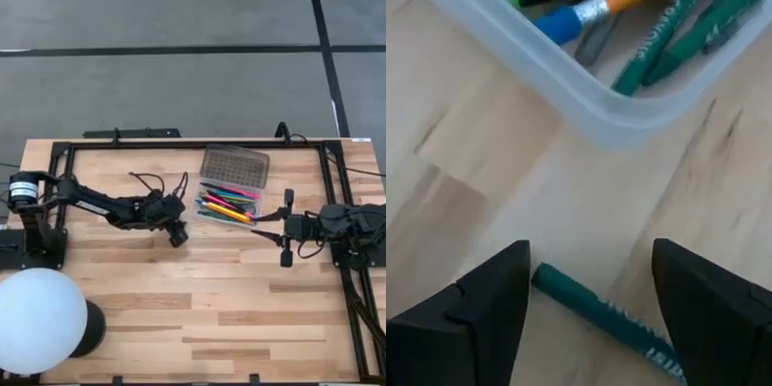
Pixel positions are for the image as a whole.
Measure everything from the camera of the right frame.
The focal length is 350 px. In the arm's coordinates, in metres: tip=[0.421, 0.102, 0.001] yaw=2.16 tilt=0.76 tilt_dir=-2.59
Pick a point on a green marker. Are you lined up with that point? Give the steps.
Green marker: at (608, 314)
Going straight down, the gripper lands at: (593, 260)
Error right in the picture ≈ 0.004 m
Error up in the picture ≈ -0.017 m
Picture right, in the arm's axes = (cos(yaw), sin(yaw)) = (cos(2.16), sin(2.16)) = (-0.556, 0.831)
Picture up, in the arm's axes = (-sin(yaw), cos(yaw)) = (-0.831, -0.556)
Move = error right × picture right + error up × picture up = 0.004 × (-0.556, 0.831) + (-0.017) × (-0.831, -0.556) = (0.012, 0.013) m
Target = tip + move = (0.421, 0.102) + (0.012, 0.013) = (0.433, 0.115) m
Length of the move = √(0.012² + 0.013²) = 0.018 m
Lined up (within 0.02 m)? 0.018 < 0.02, so yes
